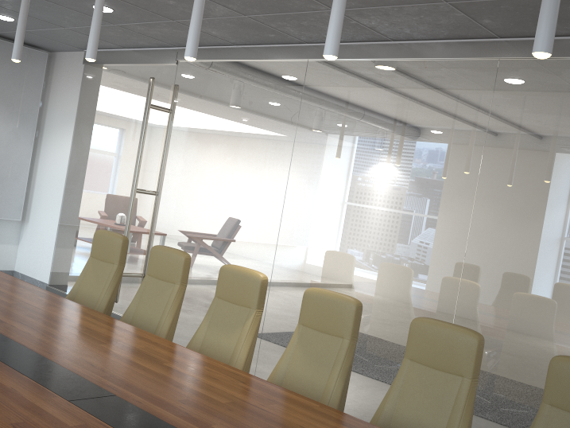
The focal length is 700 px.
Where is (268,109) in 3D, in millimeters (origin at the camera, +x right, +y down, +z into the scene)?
(-176, -1094, 7362)

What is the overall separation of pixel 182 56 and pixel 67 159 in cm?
259

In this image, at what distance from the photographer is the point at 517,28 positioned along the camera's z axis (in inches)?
213

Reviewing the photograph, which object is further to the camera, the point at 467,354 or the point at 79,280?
the point at 79,280

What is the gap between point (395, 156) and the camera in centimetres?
633

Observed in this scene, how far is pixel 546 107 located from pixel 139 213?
4933 millimetres

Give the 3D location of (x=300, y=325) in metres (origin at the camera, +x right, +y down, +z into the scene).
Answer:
(0.10, 0.73, 4.60)

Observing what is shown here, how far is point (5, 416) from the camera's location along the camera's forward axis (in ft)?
9.11

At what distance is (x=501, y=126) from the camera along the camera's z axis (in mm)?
5735

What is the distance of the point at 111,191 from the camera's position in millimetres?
8973

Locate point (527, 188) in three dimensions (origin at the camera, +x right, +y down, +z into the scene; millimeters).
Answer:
(1875, -195, 5556)

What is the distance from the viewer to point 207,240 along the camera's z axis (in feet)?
25.5

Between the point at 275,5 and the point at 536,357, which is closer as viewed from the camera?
the point at 536,357

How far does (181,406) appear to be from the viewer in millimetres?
3309

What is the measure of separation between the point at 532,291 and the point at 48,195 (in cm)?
698

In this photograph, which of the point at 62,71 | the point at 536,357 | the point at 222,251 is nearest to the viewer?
the point at 536,357

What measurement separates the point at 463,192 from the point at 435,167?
0.34 m

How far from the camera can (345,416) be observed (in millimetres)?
3625

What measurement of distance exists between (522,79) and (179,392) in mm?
3774

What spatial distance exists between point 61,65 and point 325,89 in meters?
4.91

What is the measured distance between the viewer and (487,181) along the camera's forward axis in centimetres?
577

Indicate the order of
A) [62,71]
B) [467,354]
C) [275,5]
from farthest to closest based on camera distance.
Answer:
[62,71], [275,5], [467,354]

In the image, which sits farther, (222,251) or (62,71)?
(62,71)
